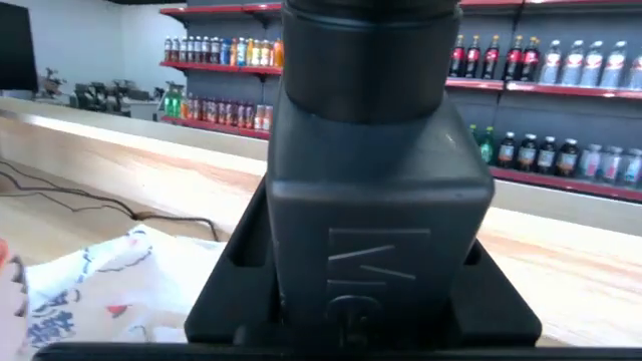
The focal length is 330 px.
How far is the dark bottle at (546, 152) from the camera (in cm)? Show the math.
Physical span ≈ 20.1 cm
Edge pixels: (543, 174), (550, 136)
Span in the image = √((550 − 543)² + (174 − 136)²) = 39 px
Distance from the camera = focal length × physical span / span in the image = 330 × 20.1 / 39 = 170.1 cm
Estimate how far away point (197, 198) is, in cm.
58.5
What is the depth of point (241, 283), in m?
0.075
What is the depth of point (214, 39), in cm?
230.2
